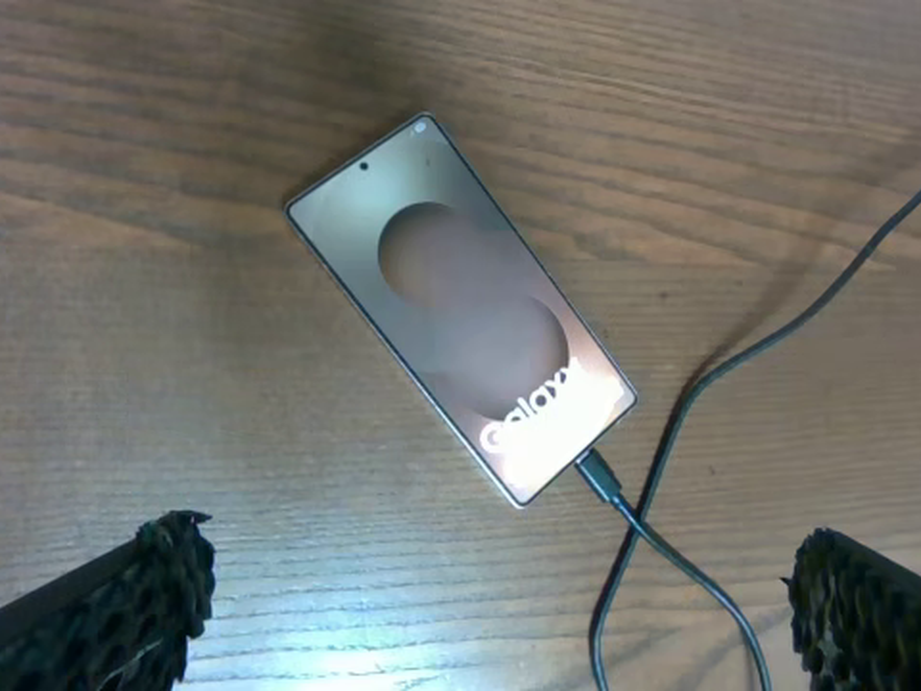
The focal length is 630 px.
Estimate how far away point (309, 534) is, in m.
0.250
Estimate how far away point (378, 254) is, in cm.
26.0
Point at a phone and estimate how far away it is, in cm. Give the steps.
Position in the image: (401, 221)
Opposite edges: (353, 157), (582, 453)
Span in pixels = sqrt((582 - 353)^2 + (453 - 157)^2) = 374 px
True span: about 16.2 cm
Depth = focal length * true span / span in pixels = 630 * 16.2 / 374 = 27.3 cm
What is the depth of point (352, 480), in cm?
25.7
